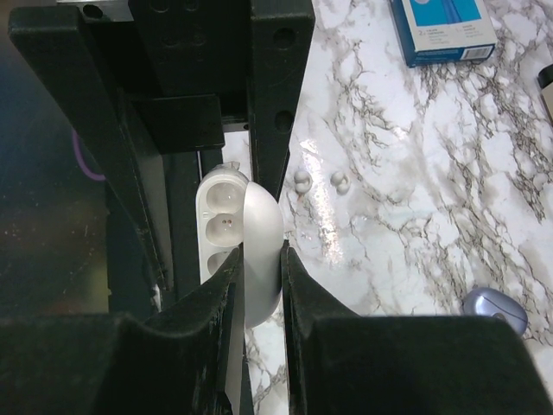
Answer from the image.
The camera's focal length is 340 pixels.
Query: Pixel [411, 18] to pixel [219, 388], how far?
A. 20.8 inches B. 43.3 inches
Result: A
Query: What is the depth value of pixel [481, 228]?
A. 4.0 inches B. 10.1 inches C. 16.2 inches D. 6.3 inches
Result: C
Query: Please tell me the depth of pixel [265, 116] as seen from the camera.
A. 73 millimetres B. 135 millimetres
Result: B
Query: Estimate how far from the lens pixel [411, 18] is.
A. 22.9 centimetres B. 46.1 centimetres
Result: B
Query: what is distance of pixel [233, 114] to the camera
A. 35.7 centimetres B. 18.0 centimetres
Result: B
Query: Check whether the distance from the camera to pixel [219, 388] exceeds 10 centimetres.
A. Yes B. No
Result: B
